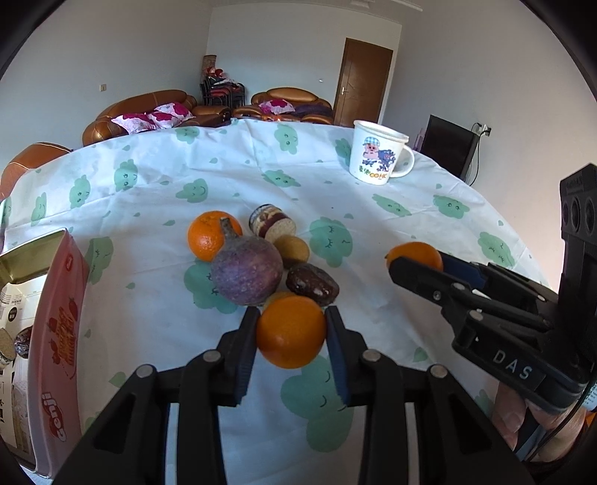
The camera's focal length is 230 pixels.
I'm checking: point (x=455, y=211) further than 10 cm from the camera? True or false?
true
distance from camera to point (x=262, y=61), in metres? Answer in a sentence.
The camera sees point (x=262, y=61) at a depth of 2.996 m.
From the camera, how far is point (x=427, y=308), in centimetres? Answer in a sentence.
In camera coordinates, point (x=427, y=308) has a depth of 17.2 cm.
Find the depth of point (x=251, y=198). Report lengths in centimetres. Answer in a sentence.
From where the picture was taken, point (x=251, y=198) is about 26.7 cm away.
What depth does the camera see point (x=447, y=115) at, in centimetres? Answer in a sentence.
Looking through the camera, point (x=447, y=115) is about 189.4 cm away.
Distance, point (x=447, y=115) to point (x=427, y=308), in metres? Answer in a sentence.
Taking depth into account, point (x=447, y=115) and point (x=427, y=308) are 3.019 m apart.
